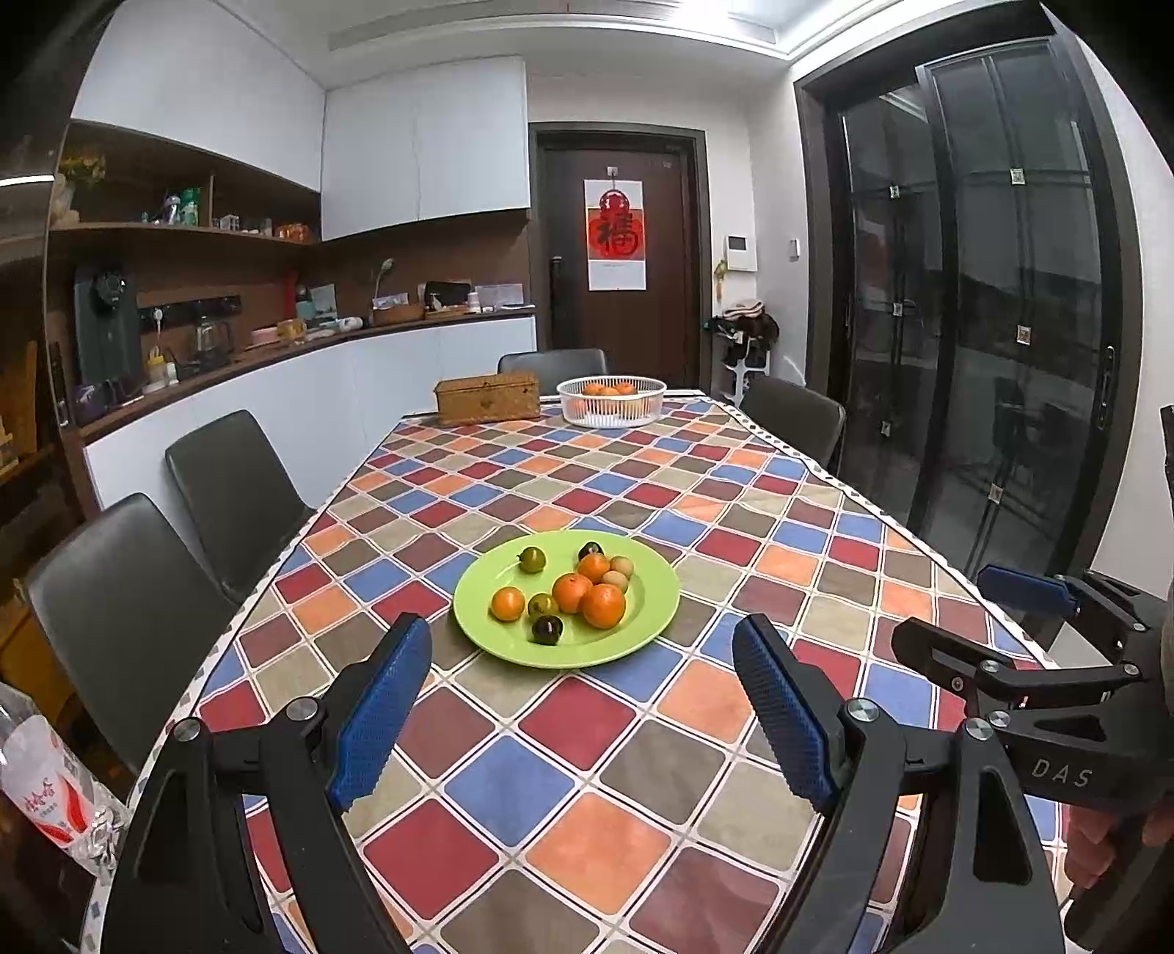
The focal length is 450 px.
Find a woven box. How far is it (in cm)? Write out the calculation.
Location: (485, 396)
Opposite edges: (437, 404), (538, 393)
Span in the image = sqrt((538 - 437)^2 + (404 - 393)^2) = 102 px
True span: about 24.7 cm
Distance from the camera = focal length * true span / span in the image = 450 * 24.7 / 102 = 109.0 cm
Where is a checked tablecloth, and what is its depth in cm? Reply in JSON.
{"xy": [609, 740], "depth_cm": 29.3}
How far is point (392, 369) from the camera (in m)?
1.932
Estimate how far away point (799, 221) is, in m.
1.663
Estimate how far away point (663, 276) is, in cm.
234.3
